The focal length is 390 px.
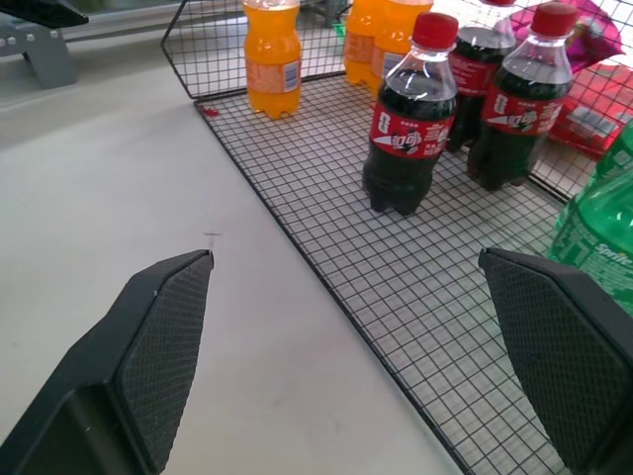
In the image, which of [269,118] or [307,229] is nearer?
[307,229]

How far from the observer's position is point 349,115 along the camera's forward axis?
0.475 m

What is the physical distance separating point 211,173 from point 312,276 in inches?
6.16

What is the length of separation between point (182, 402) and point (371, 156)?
0.277 metres

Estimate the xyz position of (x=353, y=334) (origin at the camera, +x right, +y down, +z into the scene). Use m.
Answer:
(0.028, 0.067, 0.266)

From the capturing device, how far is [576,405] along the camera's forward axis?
0.066m

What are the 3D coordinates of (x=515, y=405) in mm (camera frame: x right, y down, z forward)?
(125, 104, 238)

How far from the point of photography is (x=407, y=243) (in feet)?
1.082

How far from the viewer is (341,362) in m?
0.252

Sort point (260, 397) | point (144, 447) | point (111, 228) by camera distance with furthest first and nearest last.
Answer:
1. point (111, 228)
2. point (260, 397)
3. point (144, 447)

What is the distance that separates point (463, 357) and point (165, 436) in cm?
23.2

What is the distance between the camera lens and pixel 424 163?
30.8 cm

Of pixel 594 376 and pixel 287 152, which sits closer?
pixel 594 376

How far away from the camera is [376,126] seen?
0.998 ft

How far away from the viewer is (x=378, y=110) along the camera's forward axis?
0.978 ft

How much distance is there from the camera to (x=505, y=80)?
313 mm

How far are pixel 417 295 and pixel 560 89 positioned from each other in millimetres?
200

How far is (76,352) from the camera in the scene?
5.9 cm

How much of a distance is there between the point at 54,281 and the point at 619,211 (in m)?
0.357

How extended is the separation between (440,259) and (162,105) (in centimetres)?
36.6

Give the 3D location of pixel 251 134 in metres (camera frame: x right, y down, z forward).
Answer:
(-0.068, -0.114, 0.433)

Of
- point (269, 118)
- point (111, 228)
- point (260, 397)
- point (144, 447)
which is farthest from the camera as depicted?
point (269, 118)
